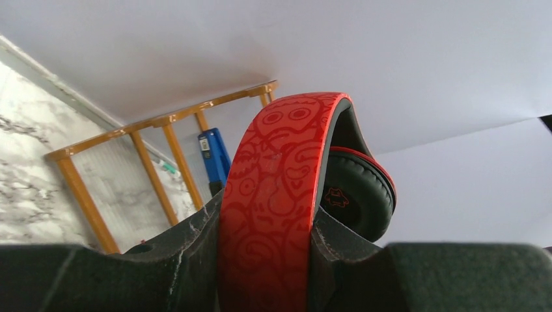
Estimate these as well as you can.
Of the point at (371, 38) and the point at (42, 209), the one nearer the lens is the point at (42, 209).
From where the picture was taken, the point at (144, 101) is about 504mm away.
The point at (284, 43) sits 428mm from the camera.
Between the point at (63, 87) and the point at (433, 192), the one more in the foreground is the point at (63, 87).
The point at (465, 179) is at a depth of 744mm.
